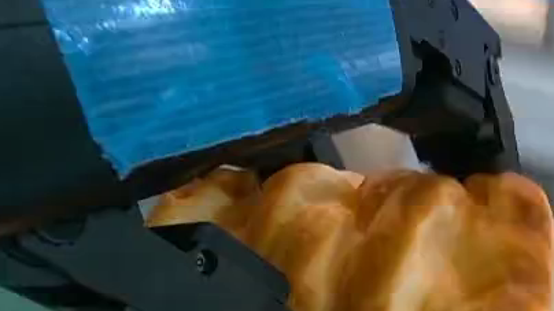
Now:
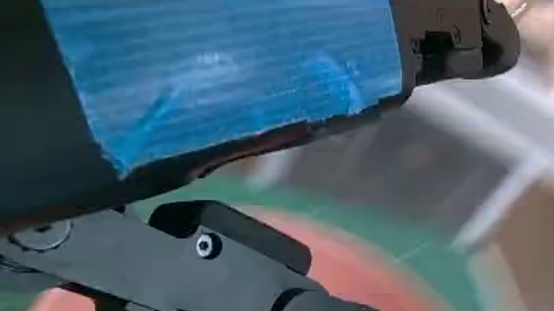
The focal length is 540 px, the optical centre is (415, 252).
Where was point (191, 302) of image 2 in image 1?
on the gripper
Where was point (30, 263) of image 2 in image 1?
on the gripper
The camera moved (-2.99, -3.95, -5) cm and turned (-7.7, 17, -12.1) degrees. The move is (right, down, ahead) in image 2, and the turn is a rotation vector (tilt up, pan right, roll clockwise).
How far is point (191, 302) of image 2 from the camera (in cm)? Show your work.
Same point in image 1: it moves with the camera, so can't triangulate
Estimated depth ~ 8.2 cm
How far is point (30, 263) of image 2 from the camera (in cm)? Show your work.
Same point in image 1: it moves with the camera, so can't triangulate
Estimated depth ~ 6.4 cm
